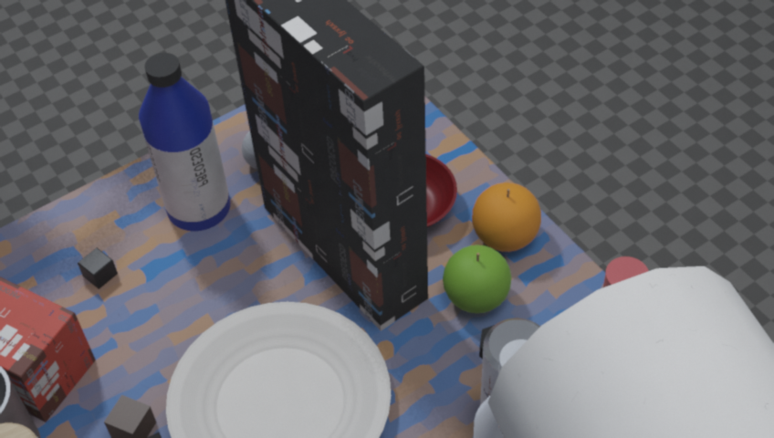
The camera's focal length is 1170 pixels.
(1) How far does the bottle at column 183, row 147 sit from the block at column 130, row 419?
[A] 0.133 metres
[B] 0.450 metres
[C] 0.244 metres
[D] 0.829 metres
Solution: [C]
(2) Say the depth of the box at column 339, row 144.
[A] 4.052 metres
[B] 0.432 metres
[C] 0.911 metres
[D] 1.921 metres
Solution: [C]
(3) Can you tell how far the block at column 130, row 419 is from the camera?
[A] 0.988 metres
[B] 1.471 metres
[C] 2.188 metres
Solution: [A]
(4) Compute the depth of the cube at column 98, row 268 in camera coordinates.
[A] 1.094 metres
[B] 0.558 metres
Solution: [A]
